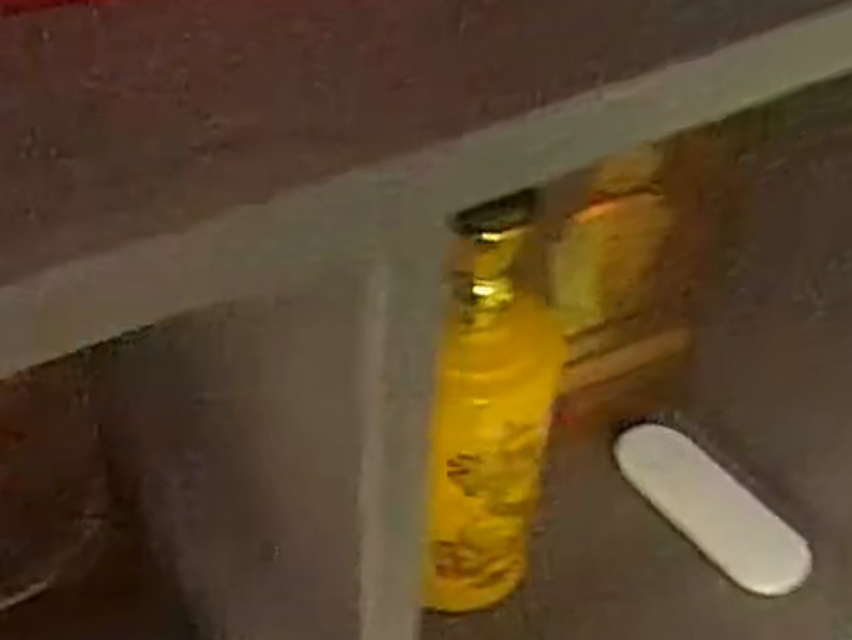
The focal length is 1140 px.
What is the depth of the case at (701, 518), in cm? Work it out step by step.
Edges: (623, 429), (799, 586)
True size ≈ 12.9 cm
Size in pixels = sqrt((799 - 623)^2 + (586 - 429)^2) = 236 px
Depth = focal length * true size / size in pixels = 1140 * 12.9 / 236 = 62.3 cm
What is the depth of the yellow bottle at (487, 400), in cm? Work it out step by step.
Edges: (521, 191), (472, 611)
True size ≈ 19.0 cm
Size in pixels = sqrt((521 - 472)^2 + (611 - 191)^2) = 423 px
Depth = focal length * true size / size in pixels = 1140 * 19.0 / 423 = 51.2 cm
